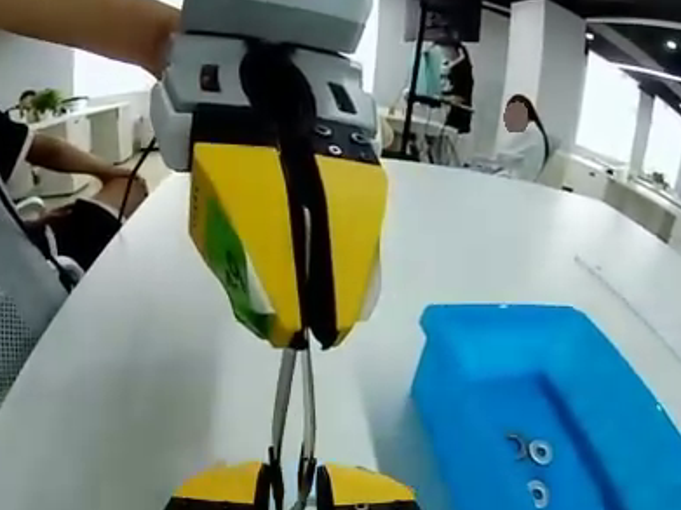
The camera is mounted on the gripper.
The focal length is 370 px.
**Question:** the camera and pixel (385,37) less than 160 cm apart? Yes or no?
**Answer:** no

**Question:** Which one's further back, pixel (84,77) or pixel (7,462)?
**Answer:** It would be pixel (84,77).

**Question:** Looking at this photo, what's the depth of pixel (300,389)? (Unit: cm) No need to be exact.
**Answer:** It's roughly 19 cm from the lens.

